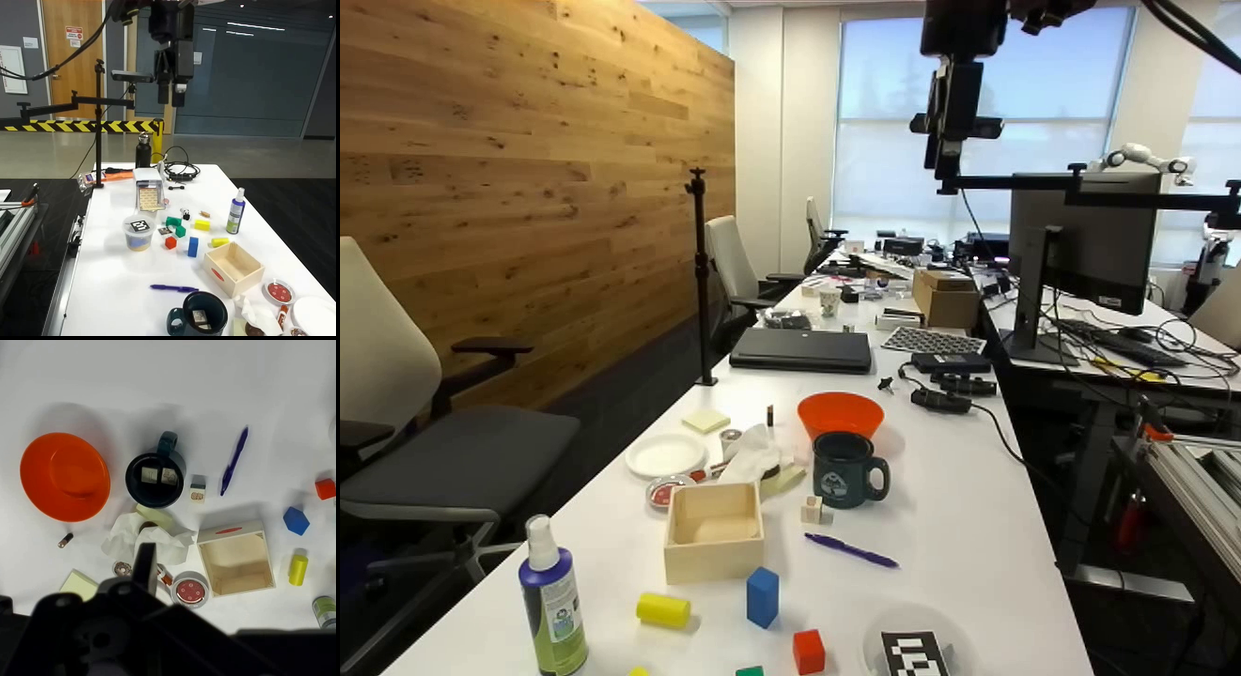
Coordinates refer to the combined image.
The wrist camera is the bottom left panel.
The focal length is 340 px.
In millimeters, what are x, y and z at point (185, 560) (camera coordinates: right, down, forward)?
(39, 116, 744)

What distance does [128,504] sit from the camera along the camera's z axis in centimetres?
73.3

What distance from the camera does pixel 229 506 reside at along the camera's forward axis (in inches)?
27.47

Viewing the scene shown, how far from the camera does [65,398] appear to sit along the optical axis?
673 mm

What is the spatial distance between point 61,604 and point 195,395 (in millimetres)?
580

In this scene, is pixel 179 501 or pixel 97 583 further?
pixel 97 583

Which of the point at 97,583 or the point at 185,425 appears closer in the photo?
the point at 185,425

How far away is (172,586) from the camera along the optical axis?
0.785 m

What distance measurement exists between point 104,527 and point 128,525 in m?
0.068

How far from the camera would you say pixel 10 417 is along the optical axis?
0.705 metres

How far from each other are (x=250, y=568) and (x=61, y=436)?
474mm

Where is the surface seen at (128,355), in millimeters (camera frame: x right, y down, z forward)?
(-70, -275, 624)

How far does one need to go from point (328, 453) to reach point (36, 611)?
2.088ft

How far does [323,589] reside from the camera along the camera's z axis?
73.4 centimetres

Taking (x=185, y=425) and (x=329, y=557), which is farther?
(x=329, y=557)

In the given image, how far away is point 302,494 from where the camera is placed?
0.664 meters

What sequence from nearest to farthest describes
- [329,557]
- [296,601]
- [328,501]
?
[328,501] → [329,557] → [296,601]

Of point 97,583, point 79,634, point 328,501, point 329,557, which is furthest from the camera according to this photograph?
point 97,583

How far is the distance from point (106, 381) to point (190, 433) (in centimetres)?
18.3

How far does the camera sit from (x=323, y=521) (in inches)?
26.65

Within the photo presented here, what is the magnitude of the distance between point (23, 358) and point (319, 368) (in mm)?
537

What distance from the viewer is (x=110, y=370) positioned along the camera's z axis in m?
0.638

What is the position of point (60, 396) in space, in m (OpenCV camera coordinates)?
(-0.205, -0.215, 0.673)
